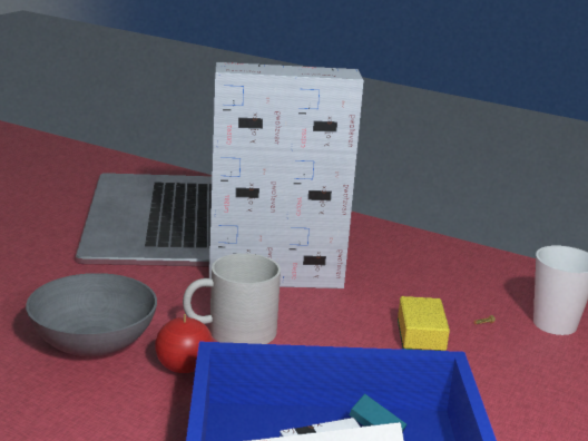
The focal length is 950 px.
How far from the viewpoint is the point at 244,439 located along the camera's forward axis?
3.326 feet

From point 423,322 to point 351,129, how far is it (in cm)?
27.3

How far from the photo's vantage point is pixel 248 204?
4.252 ft

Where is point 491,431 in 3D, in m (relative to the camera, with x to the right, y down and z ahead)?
(0.196, 0.209, 0.930)

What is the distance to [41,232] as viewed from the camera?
4.822 feet

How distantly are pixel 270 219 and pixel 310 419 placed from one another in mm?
341

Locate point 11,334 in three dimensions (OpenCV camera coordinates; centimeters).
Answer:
(-35.2, 14.2, 118.8)

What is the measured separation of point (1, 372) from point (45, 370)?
4.9 centimetres

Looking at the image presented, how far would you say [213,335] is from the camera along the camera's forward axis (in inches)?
47.60

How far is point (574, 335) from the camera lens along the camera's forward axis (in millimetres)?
1272

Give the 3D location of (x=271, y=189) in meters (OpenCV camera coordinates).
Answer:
(-0.031, -0.042, 1.289)

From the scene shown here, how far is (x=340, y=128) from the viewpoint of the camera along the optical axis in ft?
4.135

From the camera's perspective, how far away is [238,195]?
1290mm

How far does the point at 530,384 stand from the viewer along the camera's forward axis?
115.2cm

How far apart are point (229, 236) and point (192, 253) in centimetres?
11.5

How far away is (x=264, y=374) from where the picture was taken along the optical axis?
1059 mm

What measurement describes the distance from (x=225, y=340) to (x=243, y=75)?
1.116 feet
